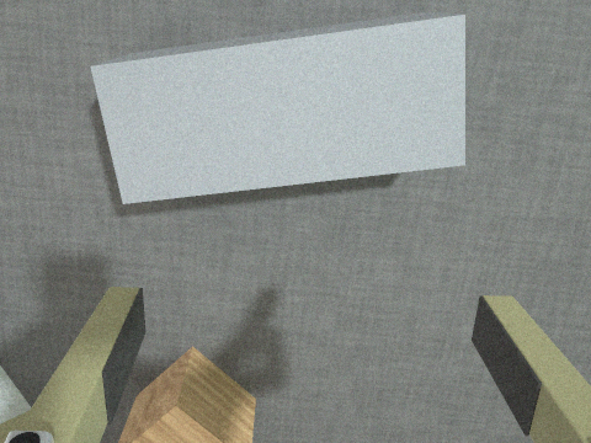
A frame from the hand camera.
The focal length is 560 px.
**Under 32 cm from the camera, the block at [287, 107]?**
yes

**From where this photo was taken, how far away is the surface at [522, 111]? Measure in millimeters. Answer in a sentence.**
The camera sees the surface at [522, 111] at a depth of 287 mm.

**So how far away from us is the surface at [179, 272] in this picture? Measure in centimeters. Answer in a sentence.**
In this image, the depth of the surface at [179, 272] is roughly 31.8 cm.

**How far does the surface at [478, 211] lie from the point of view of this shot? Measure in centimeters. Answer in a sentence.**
The distance from the camera to the surface at [478, 211] is 30.7 cm.

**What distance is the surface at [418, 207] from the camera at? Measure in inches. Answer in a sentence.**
The depth of the surface at [418, 207] is 12.0 in.

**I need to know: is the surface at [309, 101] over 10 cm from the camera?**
yes

